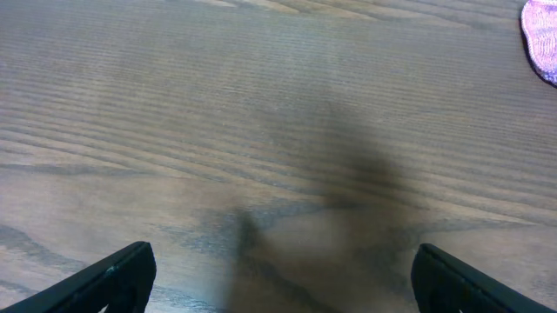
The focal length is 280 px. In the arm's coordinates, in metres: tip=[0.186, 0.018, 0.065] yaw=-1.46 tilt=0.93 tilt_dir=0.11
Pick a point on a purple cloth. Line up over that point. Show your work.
Purple cloth: pixel (542, 59)
Going straight down, the gripper lands at: (278, 276)
Error right in the image: about 0.218 m
Error up in the image: about 0.167 m
Image right, in the arm's axes = (cos(yaw), sin(yaw)) = (cos(-1.46), sin(-1.46)) = (0.111, -0.994)
Image up, in the arm's axes = (-sin(yaw), cos(yaw)) = (0.994, 0.111)
Move = error right * image right + error up * image up = 0.218 * (0.111, -0.994) + 0.167 * (0.994, 0.111) = (0.190, -0.198) m
New position = tip + move = (0.186, 0.018) + (0.190, -0.198) = (0.376, -0.180) m
Length of the move = sqrt(0.190^2 + (-0.198)^2) = 0.274 m
Lined up before the move (within 0.02 m)? 0.274 >= 0.02, so no
